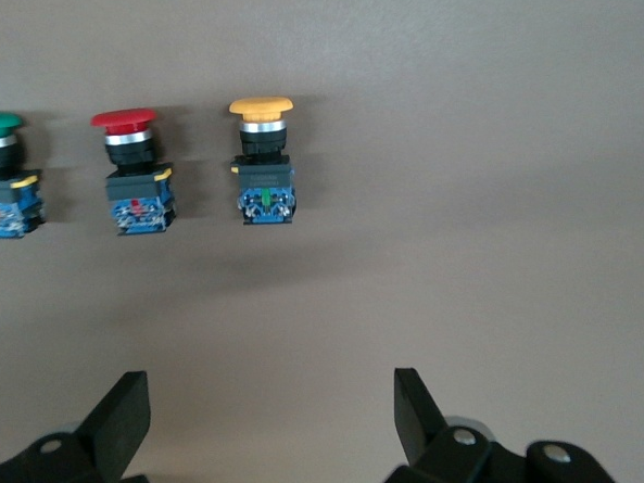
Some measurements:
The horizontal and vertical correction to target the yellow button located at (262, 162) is 12 mm left and 87 mm up.
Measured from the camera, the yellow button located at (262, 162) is 269 mm away.
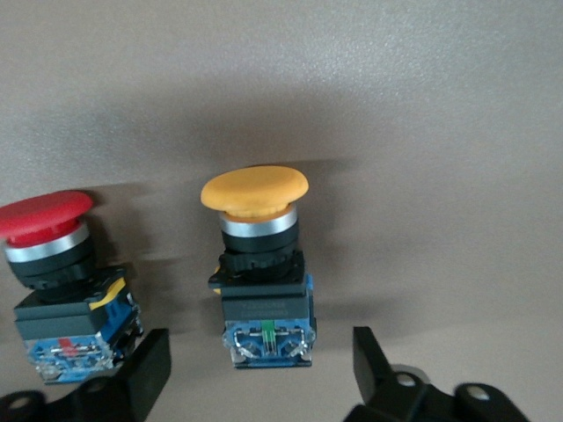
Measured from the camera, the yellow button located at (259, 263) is 127 mm away.
